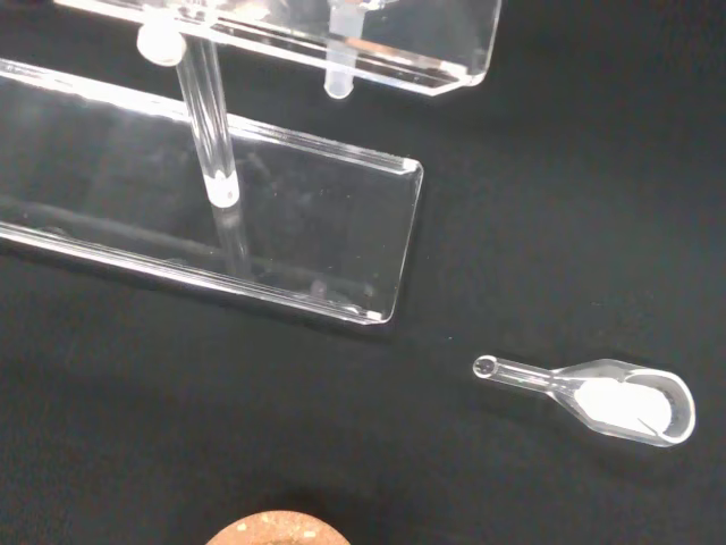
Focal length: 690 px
How far is the spot at column 563, row 31 beyond the spot at column 317, row 325 as seen from the camera? In centimeters, please. Roughly is fine.
8 cm.

Where along the depth axis is the spot at column 425, row 161, counting from the camera? In centimeters, please. Roughly is fine.
39 cm.

The spot at column 556, row 201 is how far from the camera? In centimeters, please. Roughly is fine.
39 cm.

Checking: how far is the spot at column 187, row 313 from my camera right now? In centimeters, please. Roughly is fine.
34 cm.

Report the depth value at the spot at column 598, row 460. In centimeters, please. Roughly is fine.
34 cm.

